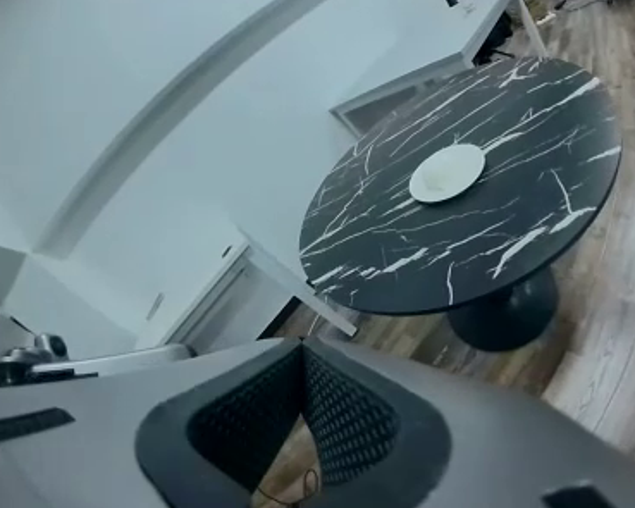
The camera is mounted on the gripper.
Operator: How far from the plate at (450, 173) is the surface at (123, 145)? Measure in mm.
Robot: 1497 millimetres
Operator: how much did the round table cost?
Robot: can't tell from a photo
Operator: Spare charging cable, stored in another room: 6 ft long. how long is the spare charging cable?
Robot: 6 ft
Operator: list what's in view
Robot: gripper fingers, round black table, white disc, white walls, wood-look floor
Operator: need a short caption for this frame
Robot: Gripper view of a round marbled table
